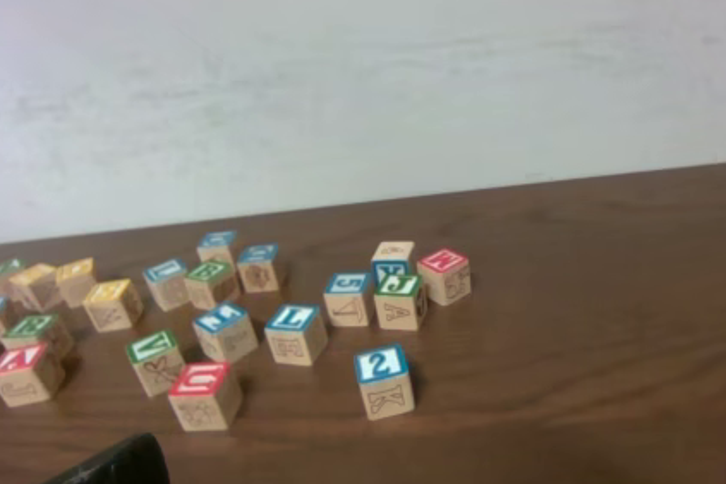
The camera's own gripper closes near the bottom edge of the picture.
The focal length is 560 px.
Q1. distance gripper fingertips→the block at pixel <205, 397>?
A1. 0.274 metres.

Q2. Do you know how far the fingertips are from the blue-bordered cube at pixel <223, 325>?
A2. 0.328 metres.

